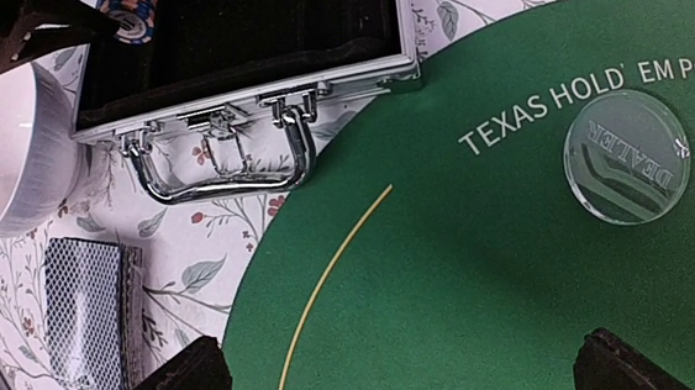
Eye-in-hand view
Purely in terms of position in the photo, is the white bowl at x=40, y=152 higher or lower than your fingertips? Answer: higher
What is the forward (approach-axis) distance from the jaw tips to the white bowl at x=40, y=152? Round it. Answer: 4 inches
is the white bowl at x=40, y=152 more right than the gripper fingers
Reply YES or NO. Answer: NO
